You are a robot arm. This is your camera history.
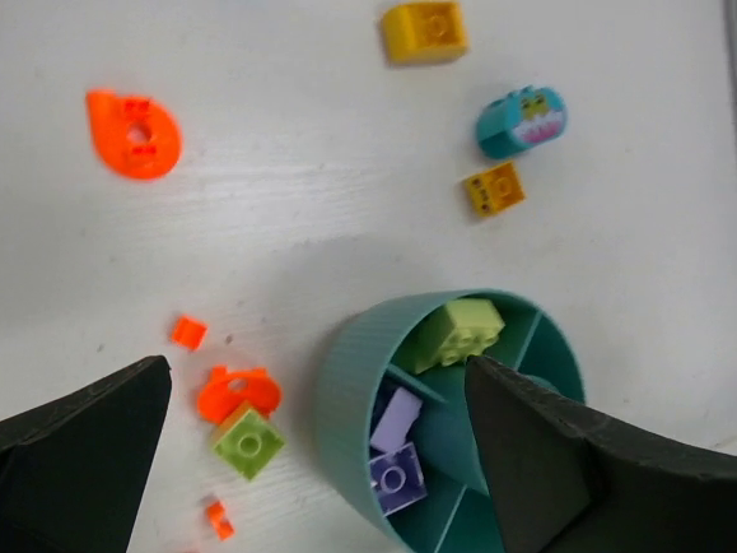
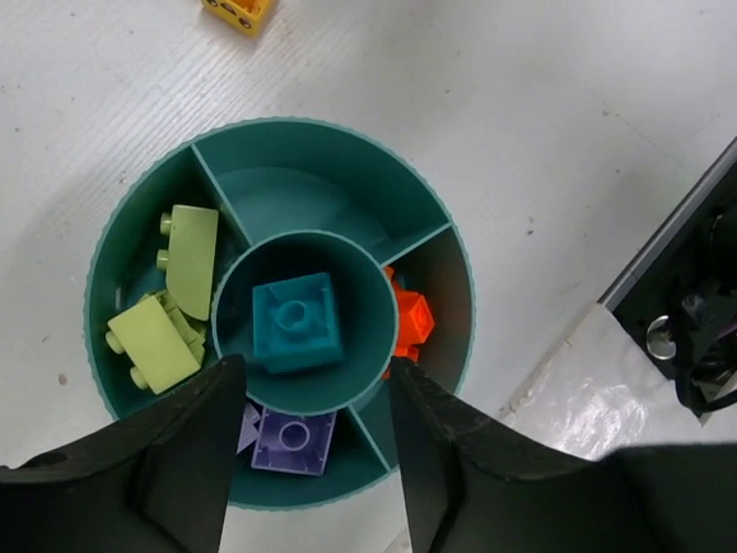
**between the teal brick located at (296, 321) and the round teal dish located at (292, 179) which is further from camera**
round teal dish

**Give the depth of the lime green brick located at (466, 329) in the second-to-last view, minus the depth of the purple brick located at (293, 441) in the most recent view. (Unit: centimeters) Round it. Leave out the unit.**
4

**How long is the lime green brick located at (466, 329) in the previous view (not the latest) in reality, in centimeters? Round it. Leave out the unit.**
6

